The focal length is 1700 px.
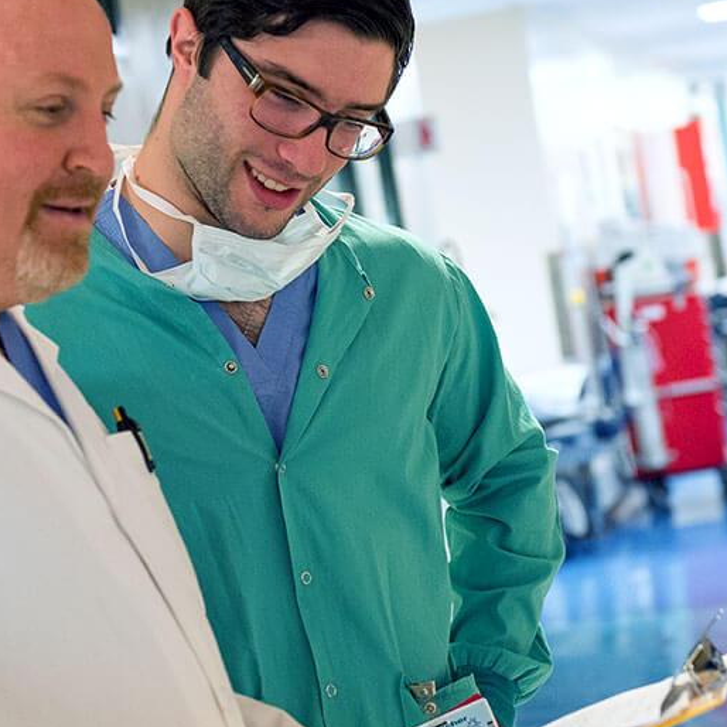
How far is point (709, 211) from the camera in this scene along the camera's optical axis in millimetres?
15557

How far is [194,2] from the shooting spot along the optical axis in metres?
1.88

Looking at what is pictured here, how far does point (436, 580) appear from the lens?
191 centimetres

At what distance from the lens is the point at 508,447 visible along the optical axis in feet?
6.86

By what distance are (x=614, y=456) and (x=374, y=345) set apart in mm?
7916

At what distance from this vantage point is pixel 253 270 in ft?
5.95

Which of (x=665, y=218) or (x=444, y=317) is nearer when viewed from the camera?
(x=444, y=317)

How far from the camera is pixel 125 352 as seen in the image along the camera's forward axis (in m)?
1.76

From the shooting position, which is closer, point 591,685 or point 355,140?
point 355,140

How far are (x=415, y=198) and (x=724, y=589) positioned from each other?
2.72 metres

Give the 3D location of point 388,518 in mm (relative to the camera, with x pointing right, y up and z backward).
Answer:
(27, -168, -1844)

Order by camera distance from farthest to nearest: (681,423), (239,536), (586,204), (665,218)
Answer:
1. (665,218)
2. (586,204)
3. (681,423)
4. (239,536)

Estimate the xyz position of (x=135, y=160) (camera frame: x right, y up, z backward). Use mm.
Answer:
(-264, 235, -1950)

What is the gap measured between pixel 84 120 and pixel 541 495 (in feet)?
3.38

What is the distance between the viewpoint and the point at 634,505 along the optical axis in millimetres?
9573

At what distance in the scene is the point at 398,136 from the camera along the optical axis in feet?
27.4

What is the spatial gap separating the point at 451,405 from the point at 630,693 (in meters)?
0.72

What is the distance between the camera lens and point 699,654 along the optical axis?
126 centimetres

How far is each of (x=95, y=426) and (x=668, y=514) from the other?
8026mm

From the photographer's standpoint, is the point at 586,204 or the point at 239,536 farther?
the point at 586,204

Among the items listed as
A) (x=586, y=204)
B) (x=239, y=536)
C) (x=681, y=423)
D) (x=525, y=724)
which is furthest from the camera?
(x=586, y=204)

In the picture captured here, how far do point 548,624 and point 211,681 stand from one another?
5.54m

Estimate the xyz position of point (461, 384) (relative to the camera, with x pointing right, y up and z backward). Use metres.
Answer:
(0.12, -0.02, -2.06)
